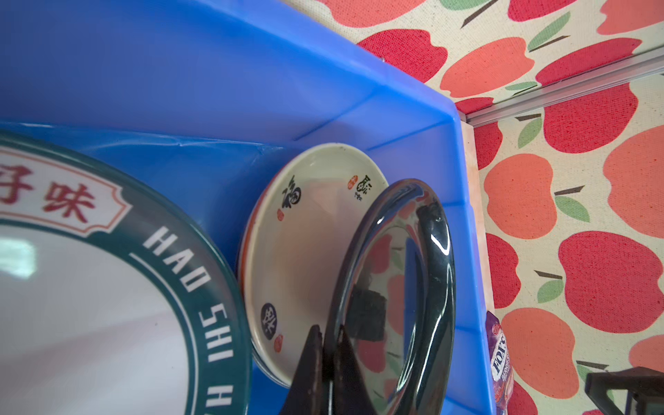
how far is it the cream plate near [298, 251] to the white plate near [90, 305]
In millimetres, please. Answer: 96 millimeters
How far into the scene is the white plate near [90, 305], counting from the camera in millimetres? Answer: 87 millimeters
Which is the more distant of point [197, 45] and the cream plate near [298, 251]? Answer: the cream plate near [298, 251]
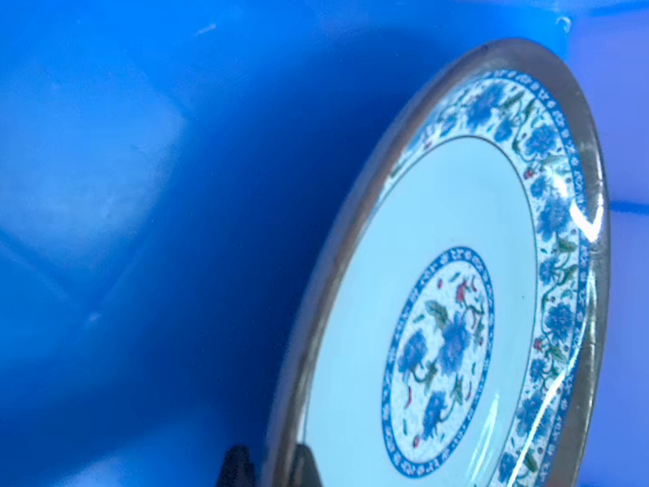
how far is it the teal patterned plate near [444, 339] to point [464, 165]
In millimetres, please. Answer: 43 millimeters
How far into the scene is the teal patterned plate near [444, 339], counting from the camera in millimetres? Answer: 154 millimeters
